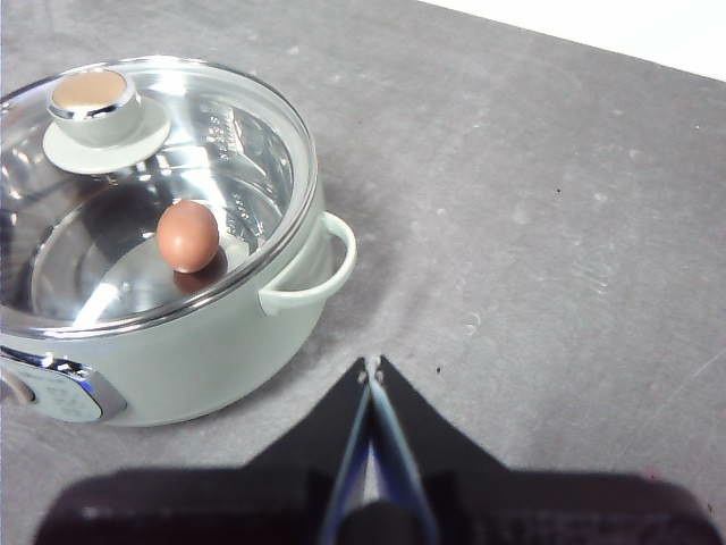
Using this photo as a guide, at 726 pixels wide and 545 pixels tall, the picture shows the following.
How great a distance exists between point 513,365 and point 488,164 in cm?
22.8

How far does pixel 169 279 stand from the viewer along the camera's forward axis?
16.08 inches

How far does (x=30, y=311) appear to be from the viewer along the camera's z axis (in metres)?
0.356

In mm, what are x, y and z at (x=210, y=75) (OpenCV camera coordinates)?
(-119, -144, 377)

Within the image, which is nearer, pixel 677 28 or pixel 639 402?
pixel 639 402

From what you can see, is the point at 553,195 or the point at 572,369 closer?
the point at 572,369

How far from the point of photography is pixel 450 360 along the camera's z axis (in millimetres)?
397

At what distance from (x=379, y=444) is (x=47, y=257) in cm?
36.4

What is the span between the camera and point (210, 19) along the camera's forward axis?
0.697 meters

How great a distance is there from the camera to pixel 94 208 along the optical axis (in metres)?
0.403

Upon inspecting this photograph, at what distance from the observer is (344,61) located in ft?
2.098

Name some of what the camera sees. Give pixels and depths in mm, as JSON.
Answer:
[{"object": "brown egg", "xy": [187, 234], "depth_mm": 359}, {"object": "lid", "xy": [226, 147], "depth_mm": 405}, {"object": "pot", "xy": [170, 351], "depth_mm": 275}]

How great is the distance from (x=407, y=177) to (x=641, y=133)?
0.879ft

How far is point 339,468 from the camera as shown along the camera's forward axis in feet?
0.262

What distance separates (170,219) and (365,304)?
0.164 m

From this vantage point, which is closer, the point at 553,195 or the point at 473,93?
the point at 553,195

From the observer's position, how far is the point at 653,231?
0.478 meters

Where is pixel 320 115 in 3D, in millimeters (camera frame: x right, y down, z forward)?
(-58, -175, 575)
